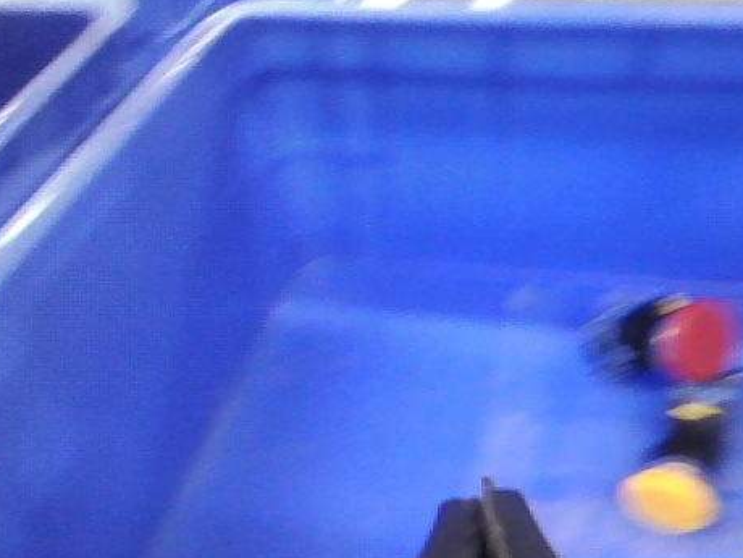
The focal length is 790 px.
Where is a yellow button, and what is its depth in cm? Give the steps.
Position in the image: (669, 497)
Opposite edges: (653, 467), (685, 532)
Apparent size = √((685 - 653)² + (532 - 467)²) = 72 px
True size ≈ 3.4 cm
Depth = focal length × true size / apparent size = 790 × 3.4 / 72 = 37.3 cm
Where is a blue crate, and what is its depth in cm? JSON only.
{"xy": [288, 308], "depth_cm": 47.8}
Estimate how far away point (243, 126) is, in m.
0.420
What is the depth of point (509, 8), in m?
0.378
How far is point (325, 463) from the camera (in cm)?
40.1
